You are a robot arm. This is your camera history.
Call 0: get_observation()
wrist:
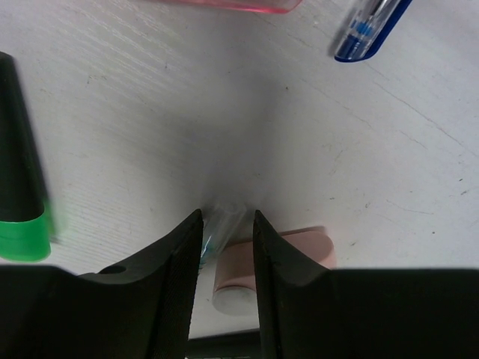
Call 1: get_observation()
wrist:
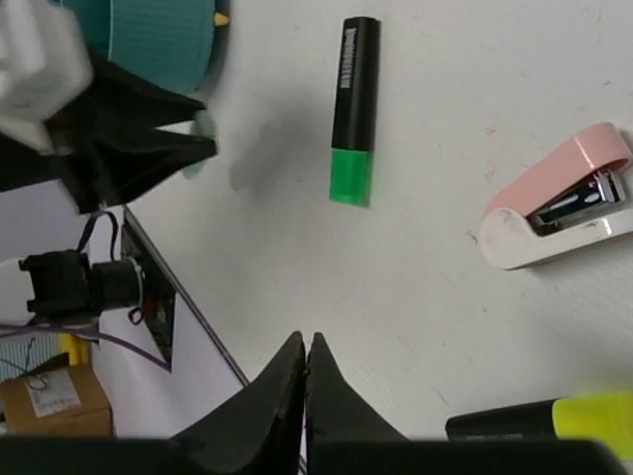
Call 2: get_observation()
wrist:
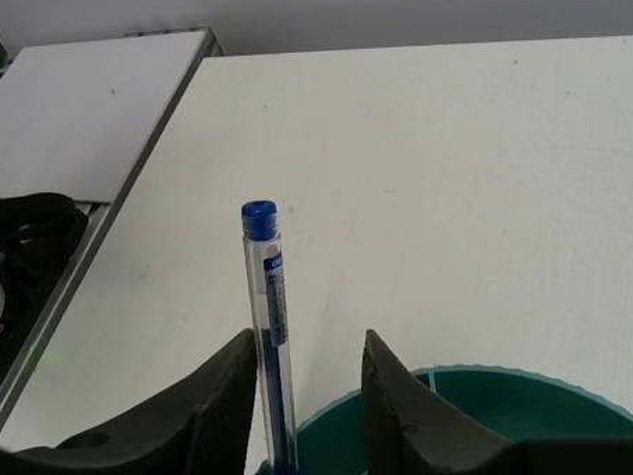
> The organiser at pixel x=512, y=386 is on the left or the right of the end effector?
Right
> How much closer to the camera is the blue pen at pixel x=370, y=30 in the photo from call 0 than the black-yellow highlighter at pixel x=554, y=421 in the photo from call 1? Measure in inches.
5.5 inches
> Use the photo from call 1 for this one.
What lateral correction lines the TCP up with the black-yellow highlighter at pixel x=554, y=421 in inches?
4.0 inches right
